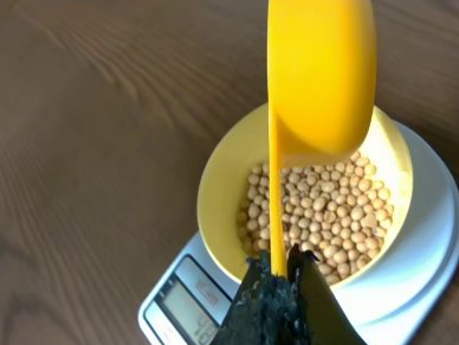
Which way should I jog the tool to line it up with the white scale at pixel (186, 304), left or right? Reply in plain English.
Answer:
Left, that's it.
How far is the yellow scoop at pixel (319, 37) in front of your fingers, counting only the gripper's forward direction? Roughly is fine. Reply in plain English.
Answer:
Around 3 centimeters forward.
How far laterally do the gripper fingers have to travel to be aligned with the pale yellow bowl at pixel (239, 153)? Roughly is fine. Reply in plain English.
Answer:
That's 2 centimeters left.
Tell me which way, left or right, the TCP should go for the yellow scoop. Reply in plain English.
Answer:
Right, I think.
Homework: in the wrist camera image, how far above or below the gripper axis is the white scale? Roughly is fine. Reply in plain English.
Answer:
13 centimeters down in the tool frame.
To aim straight at the yellow scoop, how far up or down in the gripper's own frame should the gripper travel? Roughly is fine. Reply in plain English.
Answer:
Offset is 6 centimeters up.
